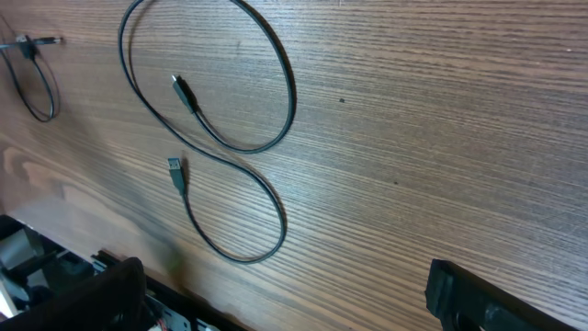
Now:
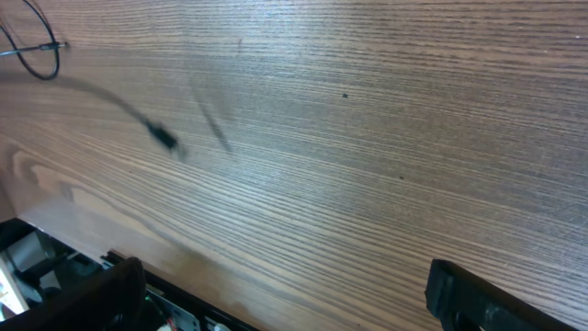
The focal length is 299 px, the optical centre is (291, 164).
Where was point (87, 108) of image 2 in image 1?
[82, 105]
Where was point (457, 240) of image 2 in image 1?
[449, 246]
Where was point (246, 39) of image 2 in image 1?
[245, 41]
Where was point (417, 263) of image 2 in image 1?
[410, 268]
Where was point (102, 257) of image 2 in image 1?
[92, 256]
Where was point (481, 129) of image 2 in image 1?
[475, 137]
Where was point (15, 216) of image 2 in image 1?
[3, 213]
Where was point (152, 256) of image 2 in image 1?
[144, 256]
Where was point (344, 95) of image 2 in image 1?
[341, 99]
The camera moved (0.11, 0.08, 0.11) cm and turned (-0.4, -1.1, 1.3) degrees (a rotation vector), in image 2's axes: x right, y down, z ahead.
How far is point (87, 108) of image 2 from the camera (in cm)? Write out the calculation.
Match in image 1: (82, 105)
Lens distortion: small
Without the rotation = (82, 105) rotated by (0.4, 1.1, -1.3) degrees = (89, 108)
Parallax in x = 89 − 87 = 2 px, too small to triangulate
Depth by eye ≈ 39.2 cm
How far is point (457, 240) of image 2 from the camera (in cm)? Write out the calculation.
Match in image 1: (449, 246)
Lens distortion: small
Without the rotation = (449, 246) rotated by (0.4, 1.1, -1.3) degrees = (458, 241)
Parallax in x = 458 − 457 = 1 px, too small to triangulate
Depth by eye ≈ 22.2 cm
